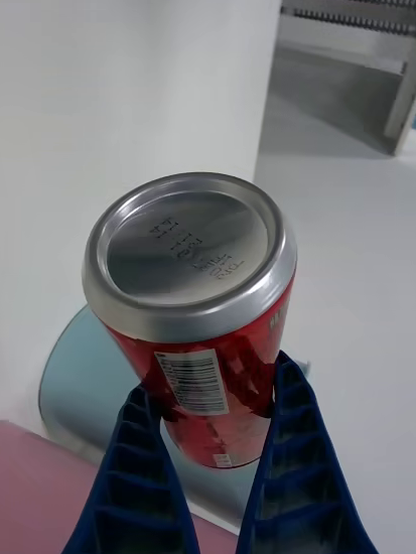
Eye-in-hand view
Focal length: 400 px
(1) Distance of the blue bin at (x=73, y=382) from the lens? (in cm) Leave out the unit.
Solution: 35.7
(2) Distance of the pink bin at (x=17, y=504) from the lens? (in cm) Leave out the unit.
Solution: 25.6
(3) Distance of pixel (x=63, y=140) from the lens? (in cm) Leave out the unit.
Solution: 28.6
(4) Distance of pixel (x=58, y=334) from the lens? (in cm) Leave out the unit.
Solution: 36.7
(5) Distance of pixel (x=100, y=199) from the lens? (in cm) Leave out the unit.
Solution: 35.5
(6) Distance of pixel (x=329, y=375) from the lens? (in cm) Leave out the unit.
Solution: 61.2
